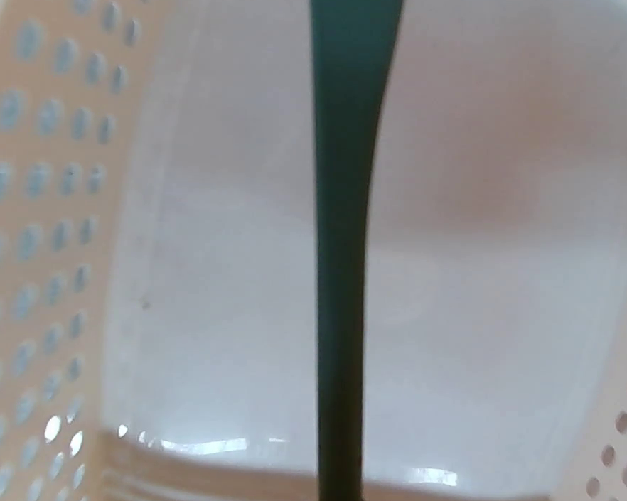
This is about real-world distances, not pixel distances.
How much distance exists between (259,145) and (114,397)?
0.339 ft

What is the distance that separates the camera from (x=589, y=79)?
14.4cm

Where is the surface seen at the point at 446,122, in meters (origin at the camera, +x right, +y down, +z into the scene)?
(0.043, -0.042, 0.146)

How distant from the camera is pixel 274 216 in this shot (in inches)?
5.91

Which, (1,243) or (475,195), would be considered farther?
(475,195)

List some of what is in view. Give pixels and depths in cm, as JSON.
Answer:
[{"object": "knife", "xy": [342, 243], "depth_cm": 6.2}]

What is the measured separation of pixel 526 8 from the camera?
0.140 m

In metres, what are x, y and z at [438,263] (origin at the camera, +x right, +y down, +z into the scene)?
(0.041, 0.004, 0.153)

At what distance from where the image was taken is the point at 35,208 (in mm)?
95

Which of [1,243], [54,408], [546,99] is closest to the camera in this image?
[1,243]

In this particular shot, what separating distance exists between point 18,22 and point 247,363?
4.95 inches

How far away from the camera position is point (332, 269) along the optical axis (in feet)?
0.207

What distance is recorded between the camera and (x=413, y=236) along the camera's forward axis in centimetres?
15.2

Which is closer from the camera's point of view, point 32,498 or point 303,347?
point 32,498

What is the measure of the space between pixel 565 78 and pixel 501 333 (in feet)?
0.312

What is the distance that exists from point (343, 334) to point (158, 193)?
0.103 metres

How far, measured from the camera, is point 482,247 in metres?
0.153

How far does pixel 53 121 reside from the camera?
0.305 feet
